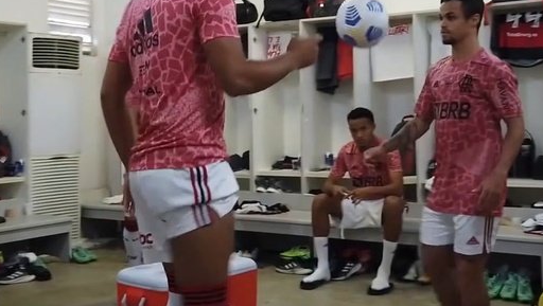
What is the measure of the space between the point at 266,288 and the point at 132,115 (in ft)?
10.6

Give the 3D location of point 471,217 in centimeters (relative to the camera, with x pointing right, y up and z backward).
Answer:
(79, -25, -306)

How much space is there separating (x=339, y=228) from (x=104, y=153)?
285 cm

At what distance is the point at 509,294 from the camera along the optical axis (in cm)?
485

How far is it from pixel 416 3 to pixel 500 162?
125 inches

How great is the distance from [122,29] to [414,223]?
11.9 ft

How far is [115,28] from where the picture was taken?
7284 mm

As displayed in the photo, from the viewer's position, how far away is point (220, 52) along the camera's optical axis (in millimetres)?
1767

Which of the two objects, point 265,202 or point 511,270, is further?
point 265,202

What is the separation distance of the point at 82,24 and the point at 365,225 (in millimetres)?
3477

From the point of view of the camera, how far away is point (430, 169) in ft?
18.2

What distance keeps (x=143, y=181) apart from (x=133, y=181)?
51 mm

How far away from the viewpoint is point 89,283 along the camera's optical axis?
5.49 m

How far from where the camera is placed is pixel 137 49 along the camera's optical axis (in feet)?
6.35

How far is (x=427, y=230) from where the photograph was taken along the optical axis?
10.5 feet

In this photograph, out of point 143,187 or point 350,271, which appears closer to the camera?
point 143,187

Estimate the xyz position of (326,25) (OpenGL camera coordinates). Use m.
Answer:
(0.44, 1.02, -6.15)

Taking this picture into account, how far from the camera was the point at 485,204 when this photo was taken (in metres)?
3.01

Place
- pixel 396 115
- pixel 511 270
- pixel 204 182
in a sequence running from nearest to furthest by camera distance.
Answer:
pixel 204 182 < pixel 511 270 < pixel 396 115

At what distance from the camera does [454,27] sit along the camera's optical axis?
317 cm

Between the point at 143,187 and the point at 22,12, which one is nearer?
the point at 143,187

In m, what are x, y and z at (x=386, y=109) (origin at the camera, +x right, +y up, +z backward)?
(0.92, 0.35, -6.15)

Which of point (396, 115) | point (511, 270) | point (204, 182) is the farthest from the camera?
point (396, 115)
